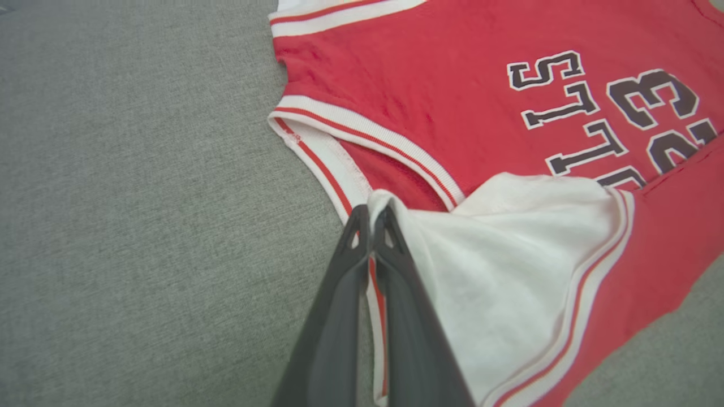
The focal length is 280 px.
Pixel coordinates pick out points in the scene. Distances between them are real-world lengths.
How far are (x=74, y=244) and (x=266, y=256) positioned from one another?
0.320ft

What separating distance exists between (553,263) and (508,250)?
0.083 ft

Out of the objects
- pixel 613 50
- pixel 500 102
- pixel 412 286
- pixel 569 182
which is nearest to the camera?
pixel 412 286

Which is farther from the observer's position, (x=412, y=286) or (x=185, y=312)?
(x=185, y=312)

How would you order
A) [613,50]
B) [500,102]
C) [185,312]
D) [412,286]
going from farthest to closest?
1. [613,50]
2. [500,102]
3. [185,312]
4. [412,286]

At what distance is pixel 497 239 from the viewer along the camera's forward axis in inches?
5.32

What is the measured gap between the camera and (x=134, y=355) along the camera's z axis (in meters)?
0.117

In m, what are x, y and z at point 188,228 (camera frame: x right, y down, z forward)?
(-0.088, 0.018, 0.137)

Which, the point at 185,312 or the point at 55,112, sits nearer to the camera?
the point at 185,312

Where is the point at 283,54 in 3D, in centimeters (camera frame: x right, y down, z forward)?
(-4.9, -8.7, 17.2)

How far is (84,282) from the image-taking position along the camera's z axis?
0.412 feet

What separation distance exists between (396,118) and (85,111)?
18.7cm

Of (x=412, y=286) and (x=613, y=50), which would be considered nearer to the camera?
(x=412, y=286)

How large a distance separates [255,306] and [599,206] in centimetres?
18.6

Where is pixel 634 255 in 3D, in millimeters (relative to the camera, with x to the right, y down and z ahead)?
(150, 35, 145)

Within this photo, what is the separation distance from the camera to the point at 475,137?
0.166 meters

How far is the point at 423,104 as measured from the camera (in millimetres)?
170

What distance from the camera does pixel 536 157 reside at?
16.6 centimetres

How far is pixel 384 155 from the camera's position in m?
0.156

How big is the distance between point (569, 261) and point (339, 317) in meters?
0.137

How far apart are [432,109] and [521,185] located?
68 mm

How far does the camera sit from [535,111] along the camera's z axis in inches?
7.01

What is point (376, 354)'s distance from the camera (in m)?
0.124
